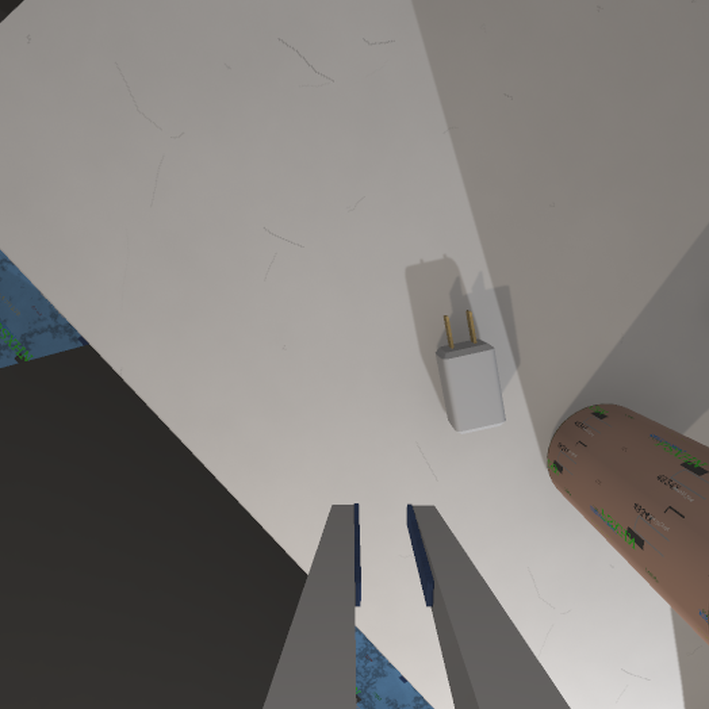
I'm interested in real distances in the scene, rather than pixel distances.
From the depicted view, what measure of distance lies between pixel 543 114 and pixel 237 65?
16.2cm

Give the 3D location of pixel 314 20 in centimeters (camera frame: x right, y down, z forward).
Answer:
(-2.0, -16.9, 20.3)

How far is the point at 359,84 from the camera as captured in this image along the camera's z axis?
0.209 meters

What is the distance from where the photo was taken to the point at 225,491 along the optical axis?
880 millimetres

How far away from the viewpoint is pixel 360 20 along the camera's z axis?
20.3 centimetres

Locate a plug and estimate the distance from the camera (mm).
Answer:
[470,382], 217 mm

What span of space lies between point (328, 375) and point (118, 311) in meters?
0.122

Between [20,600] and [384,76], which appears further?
[20,600]

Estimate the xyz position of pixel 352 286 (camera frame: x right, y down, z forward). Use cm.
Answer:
(-0.1, -3.9, 22.9)

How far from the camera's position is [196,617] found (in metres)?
0.620

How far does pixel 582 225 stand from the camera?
224 millimetres

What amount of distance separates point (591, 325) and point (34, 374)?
78.0 cm

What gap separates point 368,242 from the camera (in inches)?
8.83

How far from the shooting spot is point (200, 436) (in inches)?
9.64

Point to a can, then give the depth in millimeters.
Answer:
(660, 513), 161 millimeters

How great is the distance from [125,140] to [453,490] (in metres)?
0.271

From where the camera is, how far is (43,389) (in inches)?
25.97

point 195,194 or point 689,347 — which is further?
point 689,347

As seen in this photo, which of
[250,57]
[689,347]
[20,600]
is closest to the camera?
[250,57]
